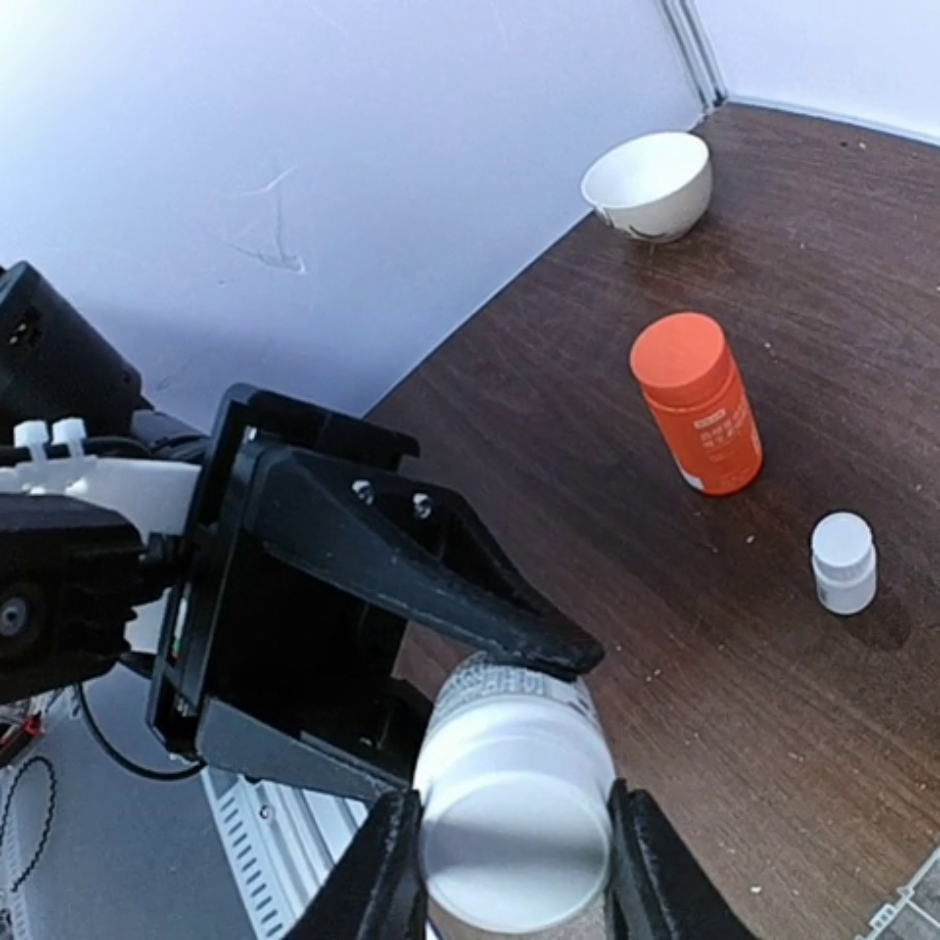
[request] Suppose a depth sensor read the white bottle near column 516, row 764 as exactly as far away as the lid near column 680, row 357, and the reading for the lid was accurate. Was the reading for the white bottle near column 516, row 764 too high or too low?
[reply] Too high.
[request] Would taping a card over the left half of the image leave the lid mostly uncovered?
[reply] Yes.
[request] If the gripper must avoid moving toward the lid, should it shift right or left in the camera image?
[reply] Left.
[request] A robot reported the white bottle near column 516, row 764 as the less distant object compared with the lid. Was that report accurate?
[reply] Yes.
